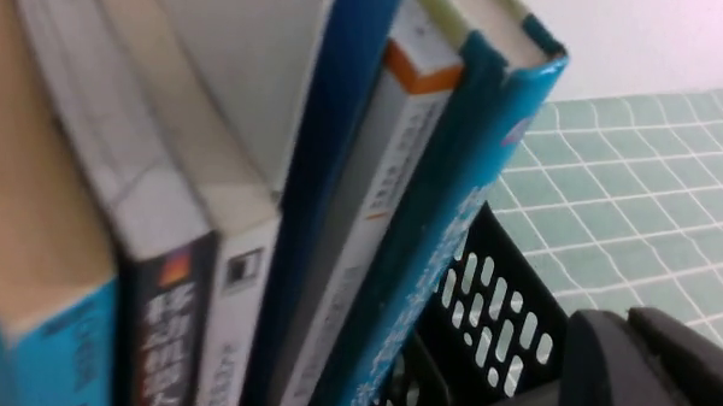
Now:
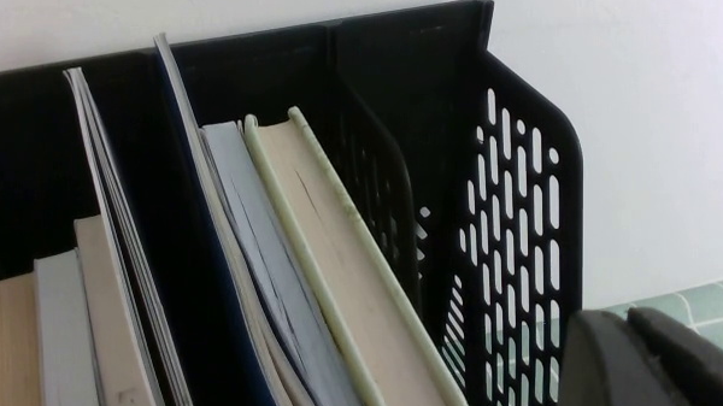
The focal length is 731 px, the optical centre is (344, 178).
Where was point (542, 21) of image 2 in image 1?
out of view
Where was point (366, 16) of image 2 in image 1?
out of view
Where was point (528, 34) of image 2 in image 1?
out of view
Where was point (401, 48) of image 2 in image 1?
out of view
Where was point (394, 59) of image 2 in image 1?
out of view
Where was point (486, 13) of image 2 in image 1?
out of view
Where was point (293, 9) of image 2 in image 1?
out of view
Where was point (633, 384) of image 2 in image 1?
on the gripper
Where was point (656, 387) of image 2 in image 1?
on the gripper
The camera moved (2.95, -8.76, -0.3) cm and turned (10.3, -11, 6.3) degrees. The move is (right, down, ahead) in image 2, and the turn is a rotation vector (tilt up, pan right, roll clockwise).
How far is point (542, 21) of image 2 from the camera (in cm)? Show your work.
Match in image 1: out of view, so can't triangulate
Depth ≈ 42.5 cm
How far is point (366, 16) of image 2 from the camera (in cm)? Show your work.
Match in image 1: out of view, so can't triangulate
Depth ≈ 37.4 cm
